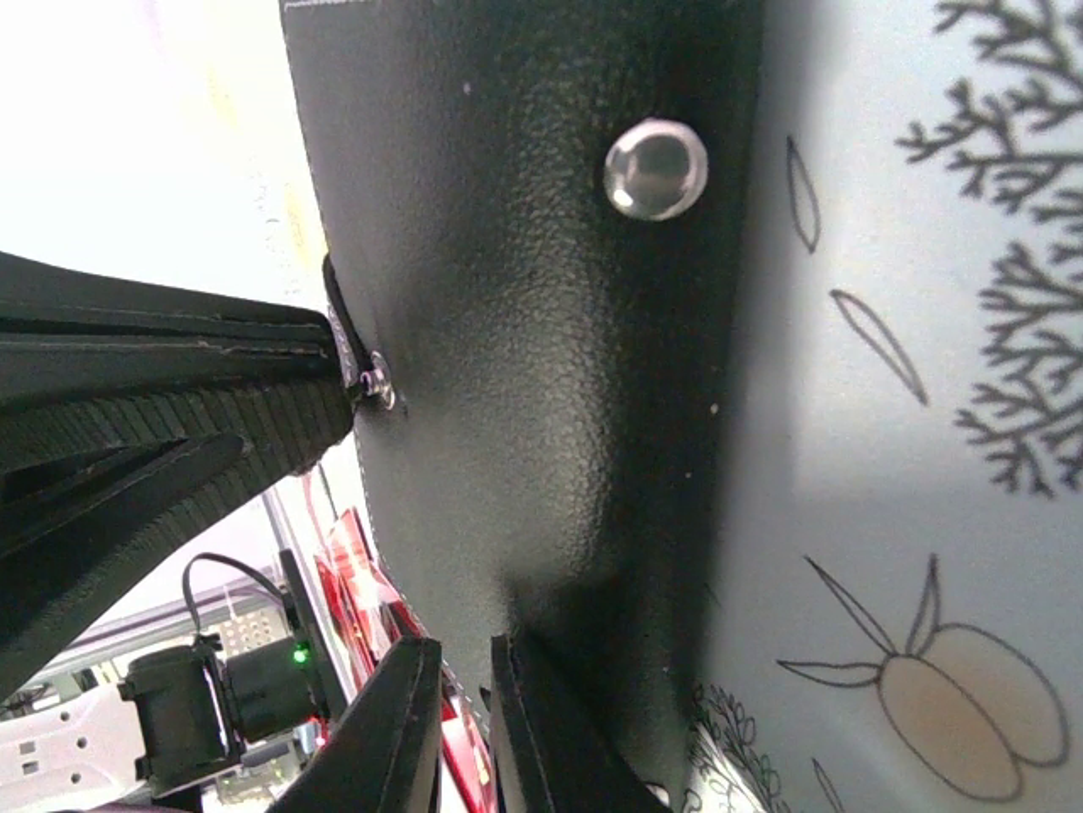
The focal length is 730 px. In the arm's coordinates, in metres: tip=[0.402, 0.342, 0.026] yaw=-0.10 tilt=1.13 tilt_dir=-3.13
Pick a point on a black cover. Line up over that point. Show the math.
Black cover: at (537, 305)
Where the gripper would land: (598, 624)
Error right in the picture ≈ 0.006 m, ignoring height (the point only appears left of the landing spot because of the viewpoint)
Error up in the picture ≈ 0.053 m
Picture right, in the arm's axes = (cos(yaw), sin(yaw)) = (cos(-0.10), sin(-0.10)) = (0.995, -0.100)
Picture up, in the arm's axes = (-sin(yaw), cos(yaw)) = (0.100, 0.995)
Move = error right × picture right + error up × picture up = 0.006 × (0.995, -0.100) + 0.053 × (0.100, 0.995) = (0.011, 0.052) m
New position = tip + move = (0.402, 0.342) + (0.011, 0.052) = (0.413, 0.394) m
Distance to move = √(0.011² + 0.052²) = 0.053 m
Lined up before moving (within 0.02 m)? 0.053 ≥ 0.02, so no
